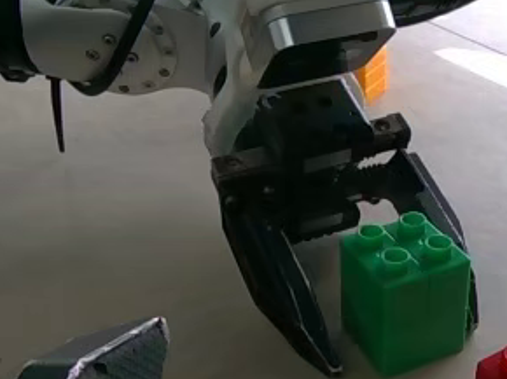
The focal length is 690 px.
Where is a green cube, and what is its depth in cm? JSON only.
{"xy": [406, 276], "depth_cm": 20.6}
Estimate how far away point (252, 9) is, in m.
0.205
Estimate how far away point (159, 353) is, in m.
0.100
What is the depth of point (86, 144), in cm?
36.4
